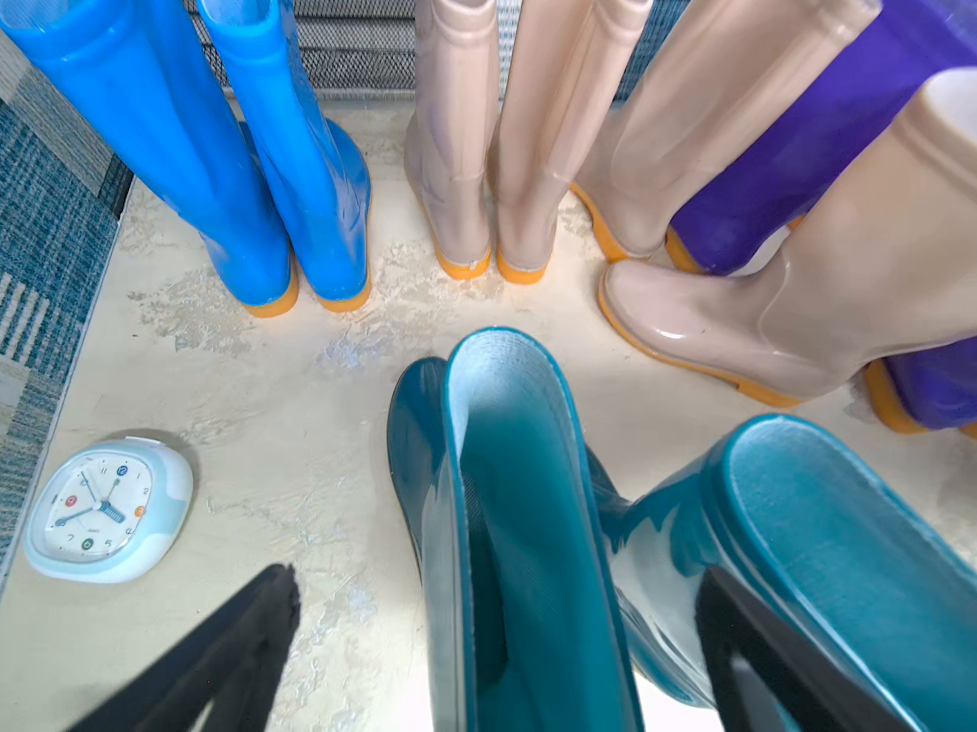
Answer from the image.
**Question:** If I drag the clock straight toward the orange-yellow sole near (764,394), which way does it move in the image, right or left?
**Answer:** Right.

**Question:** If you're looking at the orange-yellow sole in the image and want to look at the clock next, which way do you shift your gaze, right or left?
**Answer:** Left.

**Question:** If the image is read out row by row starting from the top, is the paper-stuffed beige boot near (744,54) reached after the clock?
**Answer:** No.

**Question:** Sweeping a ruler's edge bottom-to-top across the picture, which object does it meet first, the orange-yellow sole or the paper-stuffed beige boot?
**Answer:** The orange-yellow sole.

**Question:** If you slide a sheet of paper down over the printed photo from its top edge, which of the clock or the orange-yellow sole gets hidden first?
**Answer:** The orange-yellow sole.

